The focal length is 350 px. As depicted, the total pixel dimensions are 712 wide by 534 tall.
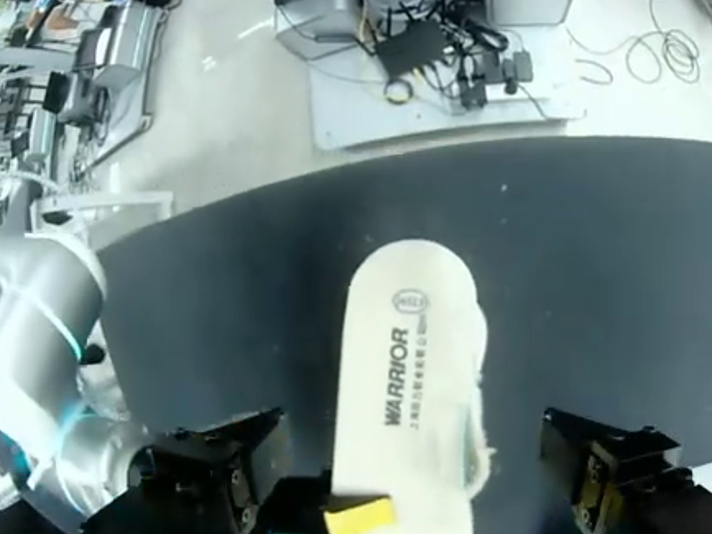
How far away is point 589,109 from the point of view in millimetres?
796

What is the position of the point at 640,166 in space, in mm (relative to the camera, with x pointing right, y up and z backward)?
(234, 93, -213)

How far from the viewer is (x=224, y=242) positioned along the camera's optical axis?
1.224ft

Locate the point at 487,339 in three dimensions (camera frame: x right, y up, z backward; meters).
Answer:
(0.114, -0.063, -0.283)

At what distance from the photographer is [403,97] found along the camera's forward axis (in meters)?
0.910

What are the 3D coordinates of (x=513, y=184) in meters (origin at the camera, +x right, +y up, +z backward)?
(0.126, 0.070, -0.258)

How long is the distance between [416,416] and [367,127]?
36.95 inches

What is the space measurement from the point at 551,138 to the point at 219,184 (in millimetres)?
1252

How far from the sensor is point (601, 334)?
24.4 cm

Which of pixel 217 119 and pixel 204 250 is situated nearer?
pixel 204 250

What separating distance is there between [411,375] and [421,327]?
0.025 metres

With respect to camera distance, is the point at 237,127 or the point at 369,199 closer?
the point at 369,199

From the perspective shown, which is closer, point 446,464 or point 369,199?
point 446,464

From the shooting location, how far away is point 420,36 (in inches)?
32.41

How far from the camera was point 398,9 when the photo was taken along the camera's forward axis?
75.8 cm

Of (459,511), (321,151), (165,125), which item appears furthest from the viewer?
(165,125)

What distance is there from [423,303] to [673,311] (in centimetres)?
25.3

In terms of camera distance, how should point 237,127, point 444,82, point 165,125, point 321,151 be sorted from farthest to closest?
point 165,125 → point 237,127 → point 321,151 → point 444,82

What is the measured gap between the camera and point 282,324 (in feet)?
1.173

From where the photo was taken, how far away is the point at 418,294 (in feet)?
0.546

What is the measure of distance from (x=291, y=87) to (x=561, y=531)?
4.402ft

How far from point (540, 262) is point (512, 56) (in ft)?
2.572

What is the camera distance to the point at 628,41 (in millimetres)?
692
